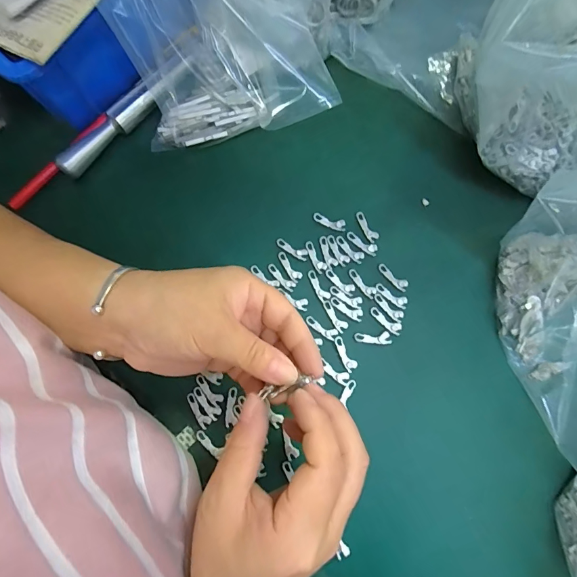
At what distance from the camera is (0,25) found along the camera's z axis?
10.11 inches

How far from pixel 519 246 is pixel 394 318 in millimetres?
118

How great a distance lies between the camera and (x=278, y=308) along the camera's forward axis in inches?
9.15

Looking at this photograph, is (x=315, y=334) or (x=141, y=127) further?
(x=141, y=127)

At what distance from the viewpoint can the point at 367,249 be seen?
31.8 cm

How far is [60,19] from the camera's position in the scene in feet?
0.837

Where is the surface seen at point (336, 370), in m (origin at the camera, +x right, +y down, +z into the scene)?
(0.037, 0.064, 0.300)

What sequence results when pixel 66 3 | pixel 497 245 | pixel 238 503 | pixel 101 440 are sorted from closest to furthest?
pixel 238 503 → pixel 101 440 → pixel 66 3 → pixel 497 245

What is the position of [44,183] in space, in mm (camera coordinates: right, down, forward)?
(-211, -91, 330)

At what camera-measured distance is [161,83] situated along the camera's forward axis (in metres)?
0.334

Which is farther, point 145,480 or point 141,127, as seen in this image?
point 141,127

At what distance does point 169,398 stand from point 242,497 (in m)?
0.128

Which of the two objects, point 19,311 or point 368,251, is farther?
point 368,251

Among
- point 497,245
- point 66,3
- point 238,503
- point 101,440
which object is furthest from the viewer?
point 497,245

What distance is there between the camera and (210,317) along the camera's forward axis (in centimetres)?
20.4

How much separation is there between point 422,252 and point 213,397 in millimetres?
207

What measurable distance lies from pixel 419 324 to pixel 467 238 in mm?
85

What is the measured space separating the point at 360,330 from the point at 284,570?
0.568 ft

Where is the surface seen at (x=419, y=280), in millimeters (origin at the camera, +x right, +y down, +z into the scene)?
(107, -6, 314)

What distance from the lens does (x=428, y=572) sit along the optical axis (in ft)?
0.889

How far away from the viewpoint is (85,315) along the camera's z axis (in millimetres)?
207

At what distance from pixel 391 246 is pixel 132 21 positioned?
0.258 m

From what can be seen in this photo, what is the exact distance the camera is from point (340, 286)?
313 millimetres
